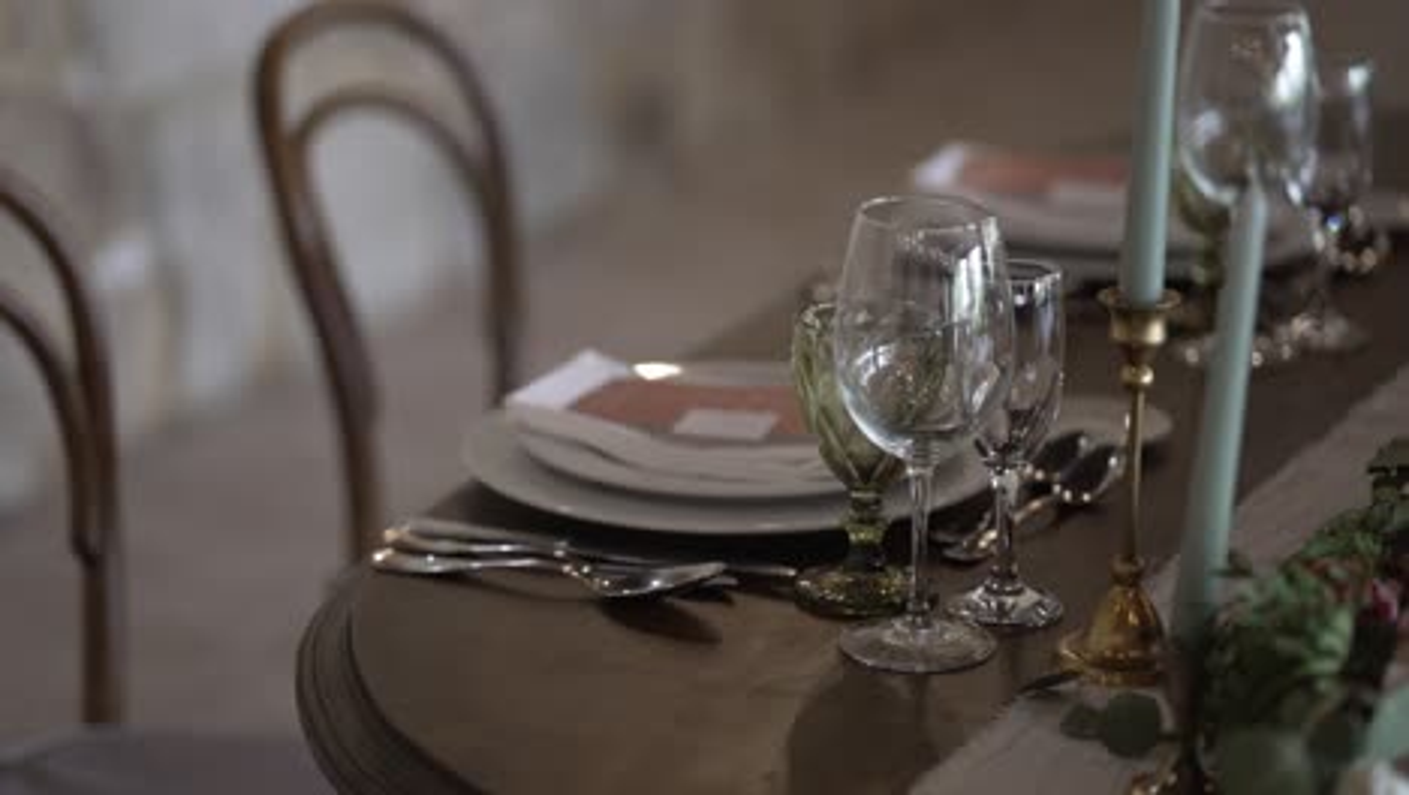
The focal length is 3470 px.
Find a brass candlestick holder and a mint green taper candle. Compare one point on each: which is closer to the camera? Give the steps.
Brass candlestick holder: pixel (1127, 600), depth ≈ 156.3 cm
Mint green taper candle: pixel (1223, 423), depth ≈ 137.5 cm
Compare the depths: 137.5 < 156.3
Answer: mint green taper candle
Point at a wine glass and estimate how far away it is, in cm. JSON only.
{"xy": [919, 383], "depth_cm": 156.0}
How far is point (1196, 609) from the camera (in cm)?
138.4
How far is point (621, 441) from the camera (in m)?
1.82
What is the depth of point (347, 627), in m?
1.66
